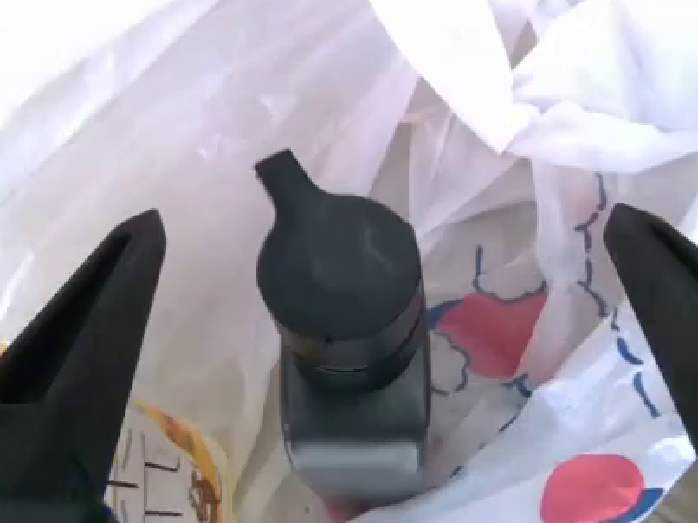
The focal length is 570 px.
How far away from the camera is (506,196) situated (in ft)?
0.78

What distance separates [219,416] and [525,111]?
16.2 cm

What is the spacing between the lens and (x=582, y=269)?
7.57 inches

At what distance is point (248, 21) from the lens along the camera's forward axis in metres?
0.20

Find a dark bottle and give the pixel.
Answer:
(340, 293)

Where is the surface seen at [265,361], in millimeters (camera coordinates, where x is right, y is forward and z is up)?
(-34, 233, -41)

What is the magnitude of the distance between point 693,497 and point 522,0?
0.19 metres

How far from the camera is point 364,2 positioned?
0.700 feet

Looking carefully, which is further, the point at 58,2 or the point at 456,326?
the point at 456,326

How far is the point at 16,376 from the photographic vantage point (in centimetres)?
8.0

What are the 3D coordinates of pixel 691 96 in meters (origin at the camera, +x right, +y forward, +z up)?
(0.099, 0.162, 0.048)

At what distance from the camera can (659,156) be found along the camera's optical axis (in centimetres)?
17.1

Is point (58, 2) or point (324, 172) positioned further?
point (324, 172)

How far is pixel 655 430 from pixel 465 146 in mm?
154

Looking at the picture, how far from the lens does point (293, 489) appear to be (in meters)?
0.21

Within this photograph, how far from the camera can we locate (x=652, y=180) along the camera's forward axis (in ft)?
0.58

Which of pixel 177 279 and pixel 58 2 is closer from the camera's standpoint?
pixel 58 2

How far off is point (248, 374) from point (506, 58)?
0.16 metres
